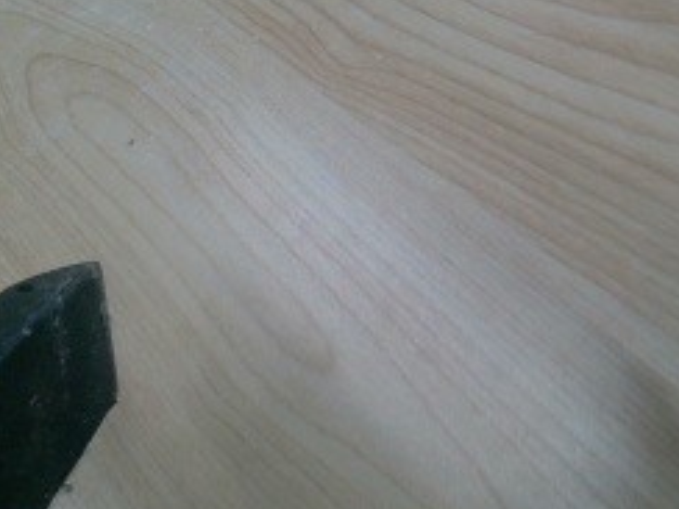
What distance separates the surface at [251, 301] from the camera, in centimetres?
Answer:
12.5 centimetres.
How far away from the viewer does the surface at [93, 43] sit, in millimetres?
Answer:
170 millimetres.
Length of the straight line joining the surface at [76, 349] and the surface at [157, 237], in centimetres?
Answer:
5.4 centimetres.
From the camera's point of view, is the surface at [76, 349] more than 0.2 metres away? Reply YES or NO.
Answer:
NO.
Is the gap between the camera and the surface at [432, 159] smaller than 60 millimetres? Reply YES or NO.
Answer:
NO.
